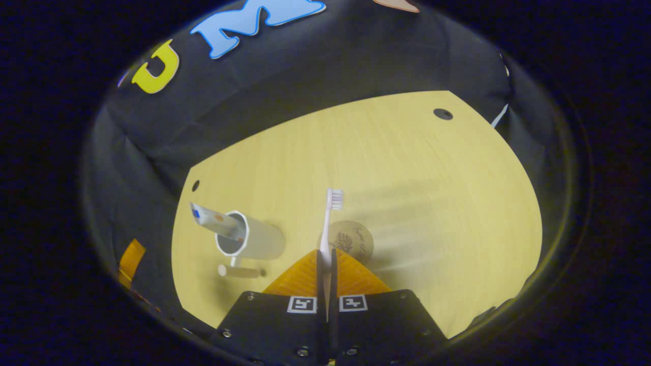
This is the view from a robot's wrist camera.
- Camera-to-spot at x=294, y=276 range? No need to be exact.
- Depth: 94 mm.
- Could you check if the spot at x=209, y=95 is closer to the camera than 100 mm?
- No.
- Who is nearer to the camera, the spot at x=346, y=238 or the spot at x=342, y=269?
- The spot at x=342, y=269 is closer to the camera.
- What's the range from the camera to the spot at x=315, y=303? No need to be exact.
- Its depth is about 62 mm.
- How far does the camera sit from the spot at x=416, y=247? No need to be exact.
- Somewhere near 211 mm.
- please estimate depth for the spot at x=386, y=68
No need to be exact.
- Its depth is about 301 mm.
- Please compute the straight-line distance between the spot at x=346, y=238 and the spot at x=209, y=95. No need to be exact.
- Approximately 574 mm.
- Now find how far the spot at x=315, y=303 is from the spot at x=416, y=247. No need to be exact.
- Roughly 212 mm.
